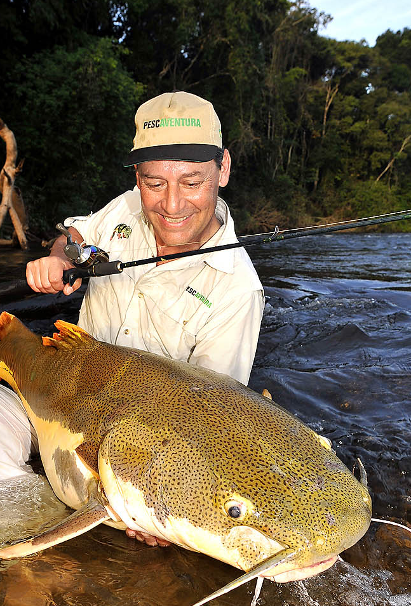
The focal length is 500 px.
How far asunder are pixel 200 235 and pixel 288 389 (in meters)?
1.96

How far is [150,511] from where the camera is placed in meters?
1.71

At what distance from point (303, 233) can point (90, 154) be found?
15.2 m

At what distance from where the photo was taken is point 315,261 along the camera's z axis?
13.1 meters

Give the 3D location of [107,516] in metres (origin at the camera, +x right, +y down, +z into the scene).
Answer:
(-0.38, 0.82, 1.88)

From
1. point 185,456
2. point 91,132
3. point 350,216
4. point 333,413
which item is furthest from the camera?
point 350,216

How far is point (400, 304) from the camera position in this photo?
7.76 m

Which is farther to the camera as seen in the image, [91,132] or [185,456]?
[91,132]

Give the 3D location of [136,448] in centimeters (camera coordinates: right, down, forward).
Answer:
(-25, 54, 181)

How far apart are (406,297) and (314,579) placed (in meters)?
6.96

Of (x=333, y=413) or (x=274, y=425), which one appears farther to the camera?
(x=333, y=413)

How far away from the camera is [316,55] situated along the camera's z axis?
36966 mm

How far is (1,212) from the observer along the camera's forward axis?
12.2 metres

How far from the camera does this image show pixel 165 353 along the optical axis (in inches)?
118

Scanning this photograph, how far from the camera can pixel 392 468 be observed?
3128mm

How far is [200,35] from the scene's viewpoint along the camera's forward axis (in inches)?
949

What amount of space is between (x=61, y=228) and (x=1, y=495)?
58.7 inches

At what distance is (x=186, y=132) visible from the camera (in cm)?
273

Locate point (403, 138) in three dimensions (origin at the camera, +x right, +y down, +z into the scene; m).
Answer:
(14.76, -12.24, 38.76)

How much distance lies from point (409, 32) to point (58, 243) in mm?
54295

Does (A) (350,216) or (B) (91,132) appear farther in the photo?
(A) (350,216)

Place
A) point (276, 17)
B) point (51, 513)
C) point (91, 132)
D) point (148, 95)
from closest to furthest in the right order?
point (51, 513) < point (91, 132) < point (148, 95) < point (276, 17)

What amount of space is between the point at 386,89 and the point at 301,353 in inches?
1584
